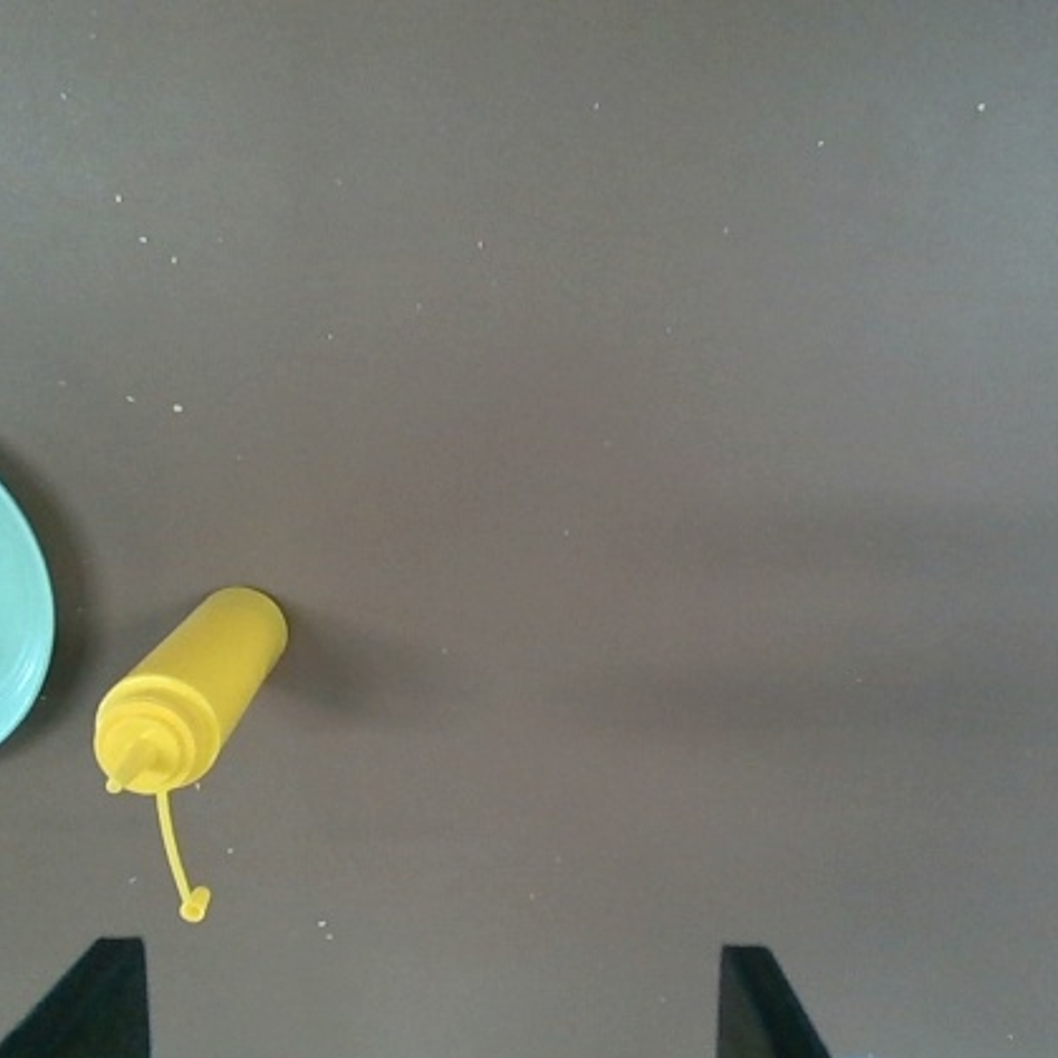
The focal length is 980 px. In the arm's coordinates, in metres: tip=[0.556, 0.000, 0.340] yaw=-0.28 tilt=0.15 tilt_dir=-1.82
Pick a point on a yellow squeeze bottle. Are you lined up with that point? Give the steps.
Yellow squeeze bottle: at (165, 720)
Going straight down, the gripper lands at: (474, 549)
Error right in the image ≈ -0.114 m
Error up in the image ≈ -0.035 m
Image right, in the arm's axes = (cos(yaw), sin(yaw)) = (cos(-0.28), sin(-0.28)) = (0.961, -0.276)
Image up, in the arm's axes = (-sin(yaw), cos(yaw)) = (0.276, 0.961)
Move = error right × image right + error up × image up = -0.114 × (0.961, -0.276) + (-0.035) × (0.276, 0.961) = (-0.119, -0.002) m
Goal = tip + move = (0.556, 0.000) + (-0.119, -0.002) = (0.437, -0.002) m
Distance to move = √((-0.119)² + (-0.002)²) = 0.119 m
Lined up (within 0.02 m)? 0.119 ≥ 0.02, so no
